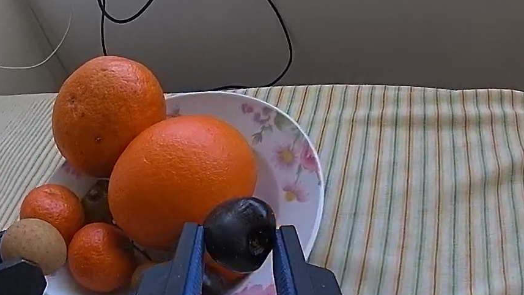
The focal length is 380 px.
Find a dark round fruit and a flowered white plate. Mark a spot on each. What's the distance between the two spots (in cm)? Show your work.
Dark round fruit: at (239, 227), depth ≈ 11.2 cm
Flowered white plate: at (291, 175), depth ≈ 18.8 cm
Offset in the image plane ≈ 2.8 cm
Depth offset = 18.8 - 11.2 = 7.6 cm
Straight-line distance = sqrt(offset in the image plane^2 + depth offset^2) = sqrt(2.8^2 + 7.6^2) = 8.1 cm
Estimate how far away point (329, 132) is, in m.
0.233
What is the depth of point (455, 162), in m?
0.187
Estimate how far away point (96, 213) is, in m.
0.197
